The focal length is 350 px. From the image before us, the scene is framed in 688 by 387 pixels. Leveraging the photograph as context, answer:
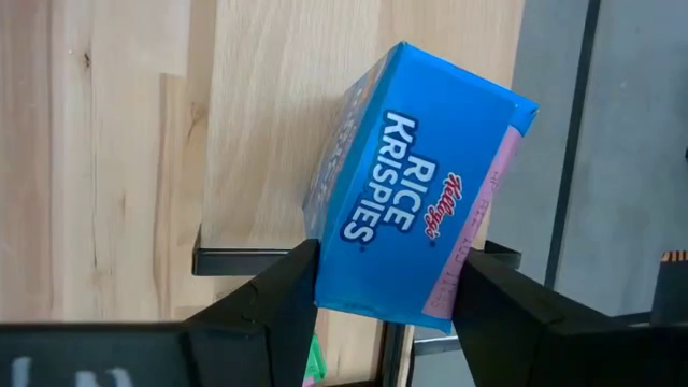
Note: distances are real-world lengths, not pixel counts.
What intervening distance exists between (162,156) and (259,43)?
0.178m

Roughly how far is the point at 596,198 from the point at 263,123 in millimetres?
1951

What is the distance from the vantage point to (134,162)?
11.88 inches

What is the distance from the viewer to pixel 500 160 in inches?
3.53

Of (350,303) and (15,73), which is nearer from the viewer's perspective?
(350,303)

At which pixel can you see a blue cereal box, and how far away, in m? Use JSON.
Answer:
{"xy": [414, 215], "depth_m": 0.091}

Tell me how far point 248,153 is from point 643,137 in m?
2.179

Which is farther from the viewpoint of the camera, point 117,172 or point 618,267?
point 618,267

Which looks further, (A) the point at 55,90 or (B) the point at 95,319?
(B) the point at 95,319

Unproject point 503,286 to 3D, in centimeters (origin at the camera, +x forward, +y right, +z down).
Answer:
(7.3, 3.2, 1.9)

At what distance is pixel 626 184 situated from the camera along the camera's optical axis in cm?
174.4

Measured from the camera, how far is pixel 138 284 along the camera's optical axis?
0.317 metres

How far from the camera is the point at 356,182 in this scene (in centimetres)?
9.0

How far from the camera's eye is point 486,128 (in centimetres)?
8.9

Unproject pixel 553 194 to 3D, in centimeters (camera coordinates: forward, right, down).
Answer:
(157.4, 92.9, -1.2)

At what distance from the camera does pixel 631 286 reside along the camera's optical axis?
1.896 m

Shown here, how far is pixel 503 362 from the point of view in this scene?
2.74 inches

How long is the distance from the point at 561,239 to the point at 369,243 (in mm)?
1862
